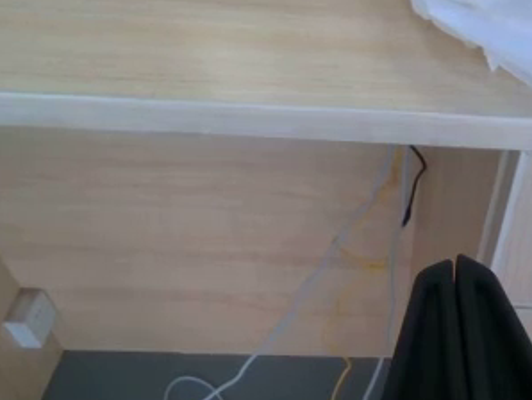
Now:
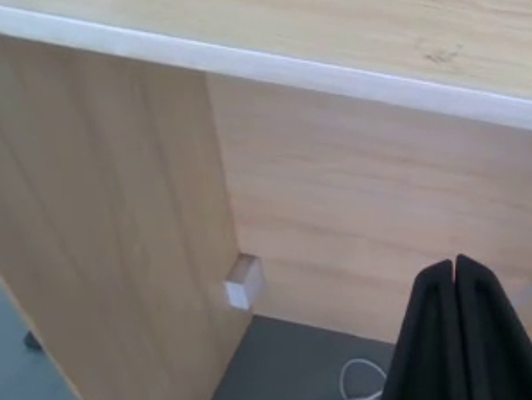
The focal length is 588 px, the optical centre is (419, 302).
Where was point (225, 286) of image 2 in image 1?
[6, 328]
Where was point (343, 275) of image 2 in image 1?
[141, 294]
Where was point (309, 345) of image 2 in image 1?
[129, 372]
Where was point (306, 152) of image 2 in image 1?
[44, 170]
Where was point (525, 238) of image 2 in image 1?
[308, 226]
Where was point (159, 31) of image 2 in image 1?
out of view
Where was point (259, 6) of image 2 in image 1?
out of view
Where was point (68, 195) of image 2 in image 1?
out of view
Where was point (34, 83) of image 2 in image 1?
out of view
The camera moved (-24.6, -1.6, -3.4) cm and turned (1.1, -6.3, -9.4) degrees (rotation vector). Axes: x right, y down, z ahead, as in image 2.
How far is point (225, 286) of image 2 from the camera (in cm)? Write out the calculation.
Same point in image 1: (6, 328)
Lens distortion: too large to triangulate
Depth ~ 116.9 cm
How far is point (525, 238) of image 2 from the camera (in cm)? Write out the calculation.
Same point in image 1: (308, 226)
Lens distortion: small
Without the rotation = (308, 226) rotated by (-1.1, 6.3, 9.4) degrees = (386, 227)
Shift in x = 386 - 525 = -139 px
Pixels from centre = 386 - 419 = -33 px
Depth = (focal length * move right - pixels from centre * move ahead) / shift = (588 * (-24.6) - (-33) * (-3.4)) / (-139) = (-14464.8 - 112.2) / (-139) = -14577 / (-139) = 104.9 cm
